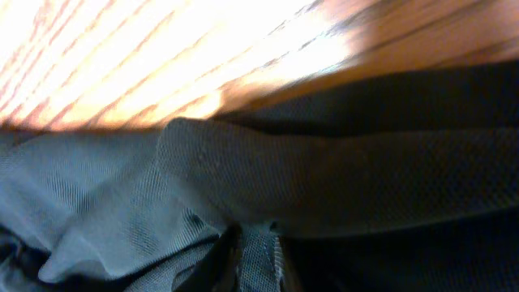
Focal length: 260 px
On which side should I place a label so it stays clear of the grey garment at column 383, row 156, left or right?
left

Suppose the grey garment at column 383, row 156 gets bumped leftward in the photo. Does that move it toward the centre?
yes

